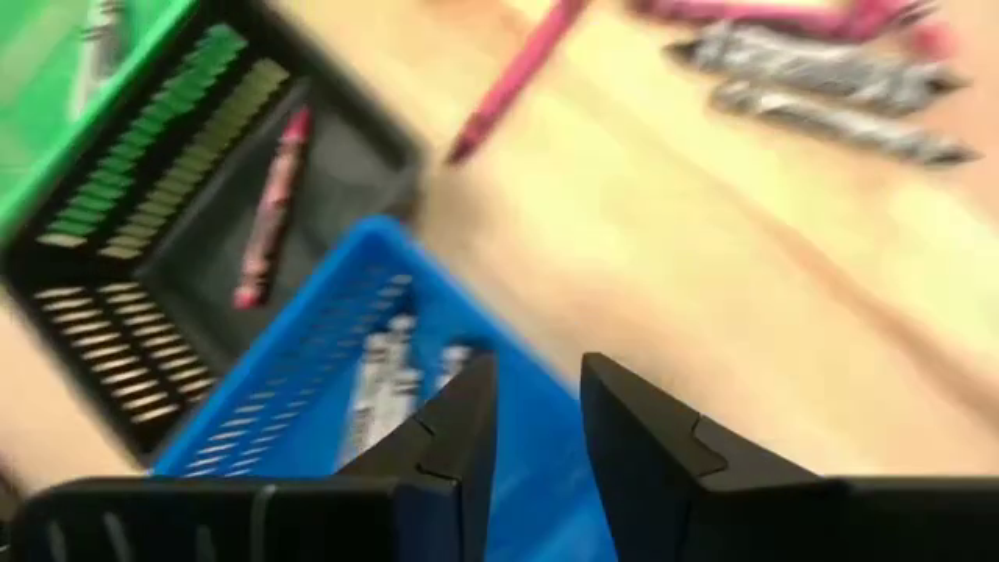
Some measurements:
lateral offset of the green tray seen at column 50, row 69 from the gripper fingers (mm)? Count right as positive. -241
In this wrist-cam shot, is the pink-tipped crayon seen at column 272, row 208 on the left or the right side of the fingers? left
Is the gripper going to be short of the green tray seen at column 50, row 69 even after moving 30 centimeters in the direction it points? No.
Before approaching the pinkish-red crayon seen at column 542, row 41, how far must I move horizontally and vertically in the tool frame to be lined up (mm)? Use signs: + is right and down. [8, -76]
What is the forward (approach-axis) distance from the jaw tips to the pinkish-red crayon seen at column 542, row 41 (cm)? 13.5
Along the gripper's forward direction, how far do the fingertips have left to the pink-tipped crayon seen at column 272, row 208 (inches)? 5.0
